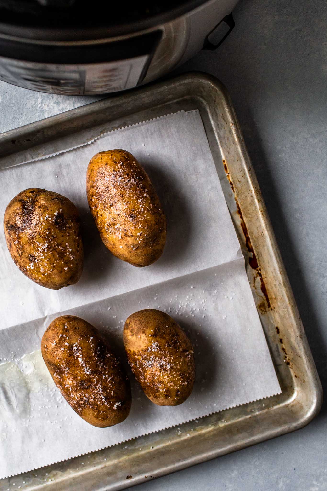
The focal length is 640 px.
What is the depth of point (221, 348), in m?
0.64
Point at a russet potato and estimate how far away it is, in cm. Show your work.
Position in the image: (125, 207)
Endpoints: (104, 152), (148, 264)
Span in pixels = √((148 - 104)² + (264 - 152)²) = 120 px
Physical span ≈ 11.0 cm
Depth = focal length × physical span / span in pixels = 640 × 11.0 / 120 = 58.7 cm
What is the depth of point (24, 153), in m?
0.64
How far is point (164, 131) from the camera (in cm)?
63.7
